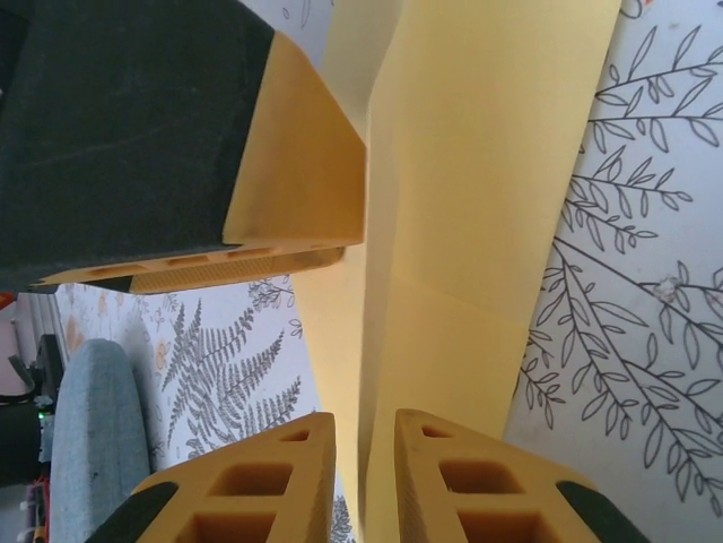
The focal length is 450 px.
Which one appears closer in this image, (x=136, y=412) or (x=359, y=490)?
(x=359, y=490)

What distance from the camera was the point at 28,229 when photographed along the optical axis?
59 mm

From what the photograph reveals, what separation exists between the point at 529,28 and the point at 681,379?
0.078m

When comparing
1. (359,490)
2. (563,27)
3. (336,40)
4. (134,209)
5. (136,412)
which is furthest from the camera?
(136,412)

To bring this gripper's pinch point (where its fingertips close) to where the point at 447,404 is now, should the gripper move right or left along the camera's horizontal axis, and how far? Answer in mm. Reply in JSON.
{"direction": "right", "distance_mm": 20}

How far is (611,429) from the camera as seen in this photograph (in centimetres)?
8.3

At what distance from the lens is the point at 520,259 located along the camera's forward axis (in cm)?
9.7

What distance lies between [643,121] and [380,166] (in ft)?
0.217

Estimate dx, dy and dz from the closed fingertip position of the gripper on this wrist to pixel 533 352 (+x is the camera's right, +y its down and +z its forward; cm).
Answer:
(3.6, -1.7, 0.1)

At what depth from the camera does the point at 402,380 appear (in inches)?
4.62

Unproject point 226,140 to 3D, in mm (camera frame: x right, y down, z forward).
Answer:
(-20, -19, 66)

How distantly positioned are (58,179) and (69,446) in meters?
0.215

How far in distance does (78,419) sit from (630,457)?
240 mm

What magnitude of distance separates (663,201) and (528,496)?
0.186 feet

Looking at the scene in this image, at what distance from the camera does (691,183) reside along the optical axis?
77 millimetres

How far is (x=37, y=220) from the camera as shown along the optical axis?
2.34 inches

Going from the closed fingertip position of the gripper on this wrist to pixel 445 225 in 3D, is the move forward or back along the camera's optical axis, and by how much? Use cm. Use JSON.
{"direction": "forward", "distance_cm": 1.7}

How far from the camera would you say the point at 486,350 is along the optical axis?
0.101m

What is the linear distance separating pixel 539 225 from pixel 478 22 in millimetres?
53

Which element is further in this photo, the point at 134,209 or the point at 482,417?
the point at 482,417

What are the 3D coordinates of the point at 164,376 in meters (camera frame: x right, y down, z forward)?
(-0.103, 0.055, 0.230)

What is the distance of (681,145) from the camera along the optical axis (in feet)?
0.257

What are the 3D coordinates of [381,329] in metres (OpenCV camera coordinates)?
(0.005, 0.016, 0.124)

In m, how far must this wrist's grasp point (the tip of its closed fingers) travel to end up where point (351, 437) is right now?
0.040

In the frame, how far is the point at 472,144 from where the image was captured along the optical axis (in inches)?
4.21

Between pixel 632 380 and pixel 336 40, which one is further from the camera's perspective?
pixel 336 40

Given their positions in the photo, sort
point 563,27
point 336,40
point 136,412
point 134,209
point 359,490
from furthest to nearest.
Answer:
point 136,412, point 336,40, point 359,490, point 563,27, point 134,209
